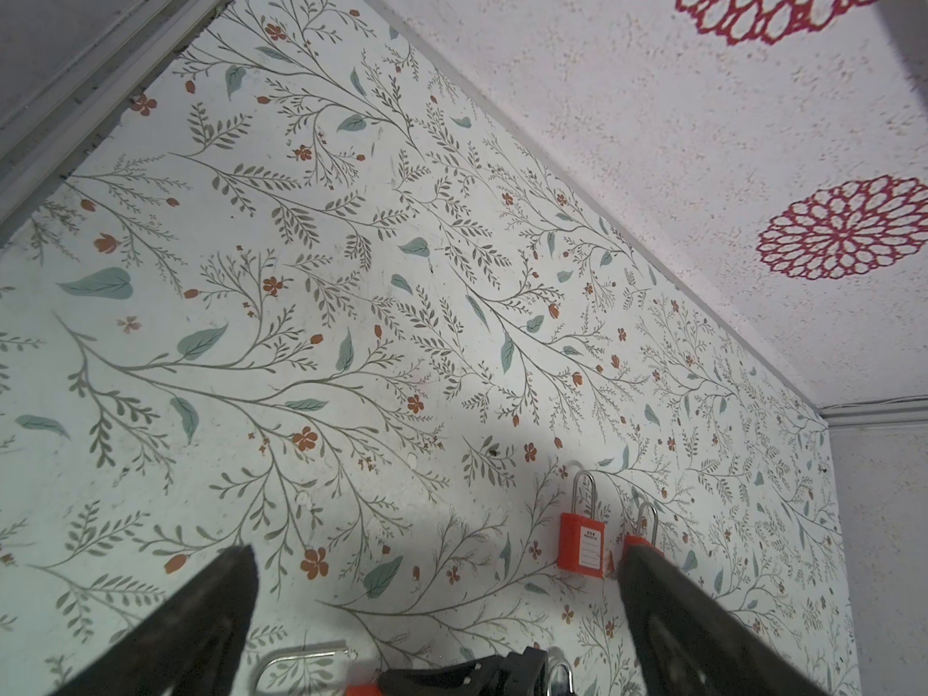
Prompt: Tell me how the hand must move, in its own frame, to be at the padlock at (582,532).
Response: 13.4 centimeters to the right, 21.4 centimeters down and 18.2 centimeters forward

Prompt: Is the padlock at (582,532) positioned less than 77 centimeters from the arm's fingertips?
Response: yes

